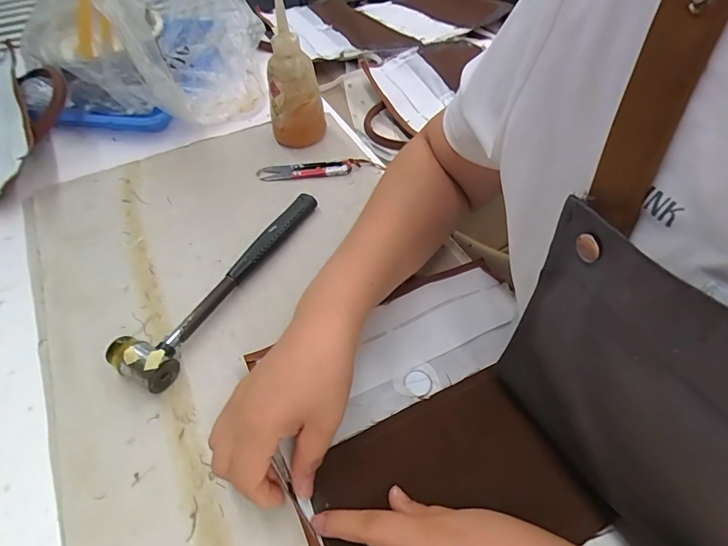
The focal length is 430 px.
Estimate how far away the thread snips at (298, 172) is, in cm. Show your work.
Edges: (256, 175), (351, 168)
Real size across the view ≈ 11.2 cm
Apparent size = sqrt((351 - 256)^2 + (175 - 168)^2) = 95 px
Distance from the camera = focal length * real size / apparent size = 430 * 11.2 / 95 = 50.7 cm
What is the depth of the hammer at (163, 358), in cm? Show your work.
Edges: (126, 377), (310, 195)
Real size across the view ≈ 24.3 cm
Apparent size = sqrt((310 - 126)^2 + (377 - 195)^2) = 259 px
Distance from the camera = focal length * real size / apparent size = 430 * 24.3 / 259 = 40.3 cm
